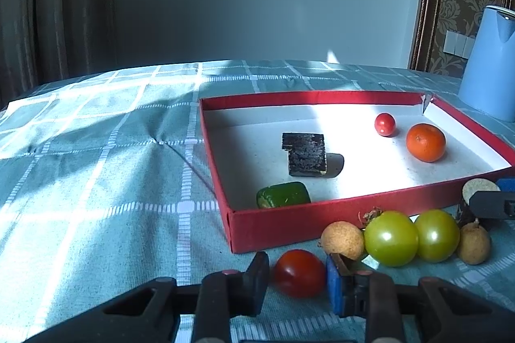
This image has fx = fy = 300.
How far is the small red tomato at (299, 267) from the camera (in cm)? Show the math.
Real size ≈ 2.5 cm
Opposite edges: (299, 249), (299, 297)
Apparent size = 297 − 249 = 48 px
Depth = focal length × real size / apparent size = 300 × 2.5 / 48 = 15.6 cm
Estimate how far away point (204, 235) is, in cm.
18.6
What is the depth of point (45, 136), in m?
0.271
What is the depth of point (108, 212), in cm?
18.9
